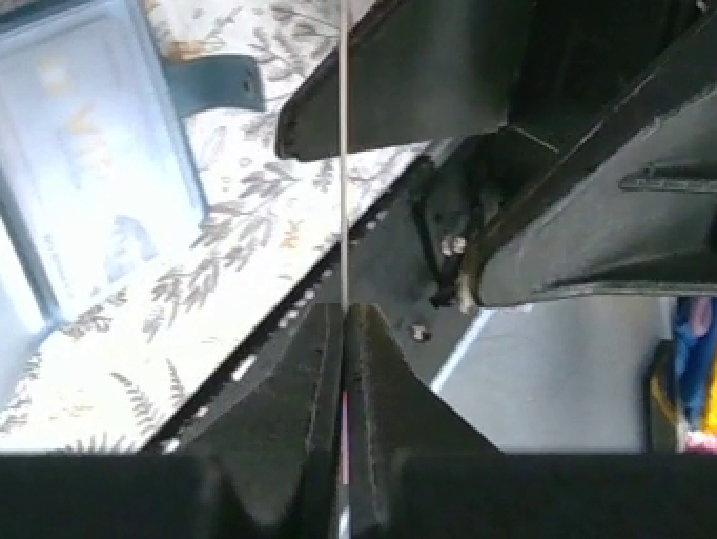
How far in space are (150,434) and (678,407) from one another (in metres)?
0.713

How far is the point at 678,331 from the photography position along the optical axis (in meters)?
0.942

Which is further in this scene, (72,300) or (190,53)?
(190,53)

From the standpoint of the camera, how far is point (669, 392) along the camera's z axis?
3.052ft

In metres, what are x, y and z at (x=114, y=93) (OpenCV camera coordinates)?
(-0.082, -0.059, 0.301)

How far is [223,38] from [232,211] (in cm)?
7.2

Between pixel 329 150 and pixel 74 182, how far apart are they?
12.1 cm

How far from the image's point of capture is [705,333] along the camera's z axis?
953 mm

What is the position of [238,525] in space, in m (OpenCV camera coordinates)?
(-0.006, 0.012, 0.043)

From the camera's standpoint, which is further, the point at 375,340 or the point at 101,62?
the point at 101,62

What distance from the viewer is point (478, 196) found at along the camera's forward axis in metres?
0.539

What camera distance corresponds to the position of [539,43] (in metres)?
0.235

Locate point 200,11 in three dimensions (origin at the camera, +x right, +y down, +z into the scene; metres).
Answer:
(-0.063, -0.102, 0.352)

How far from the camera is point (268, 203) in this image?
15.84 inches

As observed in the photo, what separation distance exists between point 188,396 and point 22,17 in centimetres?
16.8

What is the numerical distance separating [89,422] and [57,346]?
0.034 m

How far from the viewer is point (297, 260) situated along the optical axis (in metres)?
0.425

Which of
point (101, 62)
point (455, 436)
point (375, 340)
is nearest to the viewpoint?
point (455, 436)

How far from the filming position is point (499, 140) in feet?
1.776

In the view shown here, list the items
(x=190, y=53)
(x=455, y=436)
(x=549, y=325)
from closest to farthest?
1. (x=455, y=436)
2. (x=190, y=53)
3. (x=549, y=325)

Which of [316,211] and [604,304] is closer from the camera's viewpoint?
[316,211]

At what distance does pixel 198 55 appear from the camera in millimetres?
353

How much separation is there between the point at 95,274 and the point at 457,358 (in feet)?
0.972
